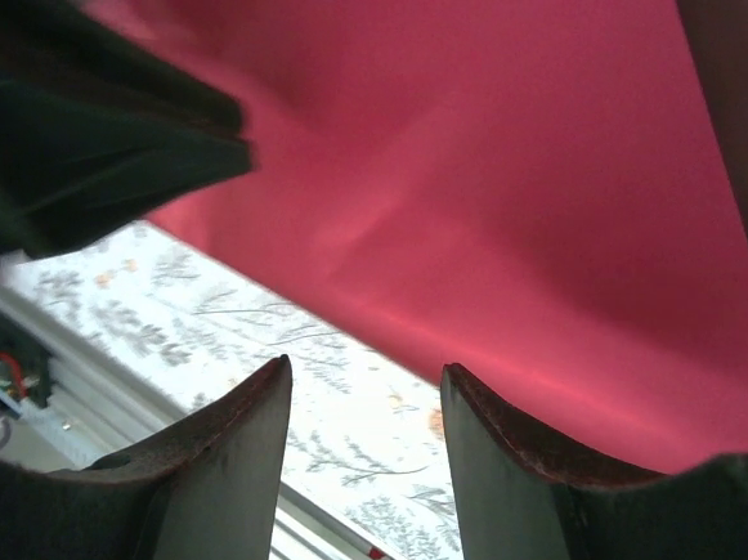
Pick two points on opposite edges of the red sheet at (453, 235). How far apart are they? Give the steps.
Actual size ~ 27.1 cm
Opposite edges: (177, 235), (743, 235)
Size in the image = 743 - 177 = 566 px
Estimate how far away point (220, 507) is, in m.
0.081
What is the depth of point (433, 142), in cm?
20.4
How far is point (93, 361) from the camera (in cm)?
40.7
